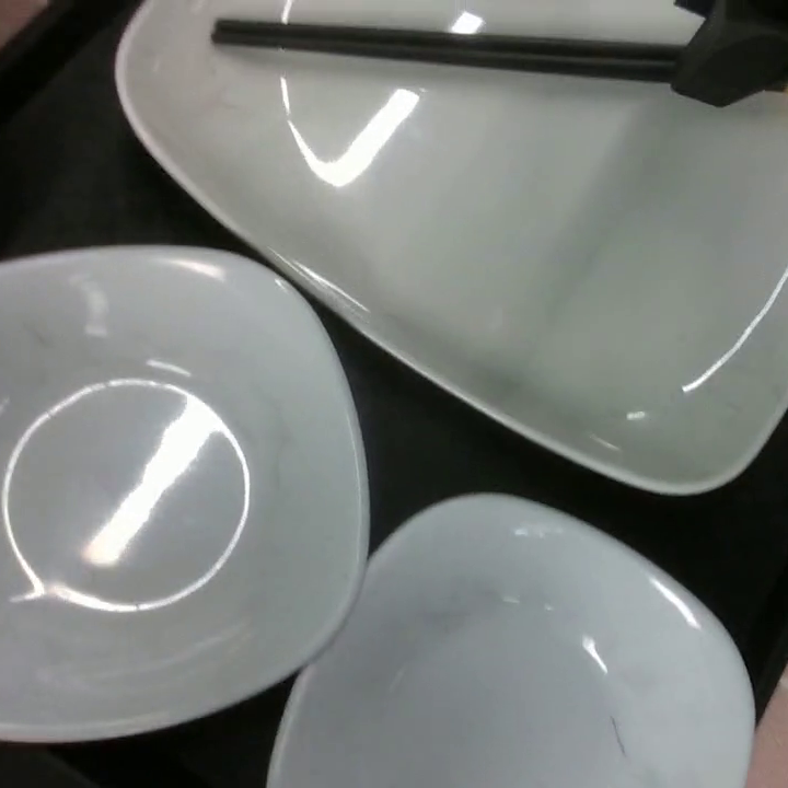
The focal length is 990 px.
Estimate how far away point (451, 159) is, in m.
0.336
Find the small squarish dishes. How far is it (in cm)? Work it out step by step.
Position in the image: (104, 494)
Opposite edges: (75, 250), (129, 735)
Apparent size = √((129 − 75)² + (735 − 250)²) = 488 px
Real size ≈ 13.0 cm
Distance from the camera = focal length × real size / apparent size = 990 × 13.0 / 488 = 26.4 cm
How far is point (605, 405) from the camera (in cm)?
32.7
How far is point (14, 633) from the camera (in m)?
0.257
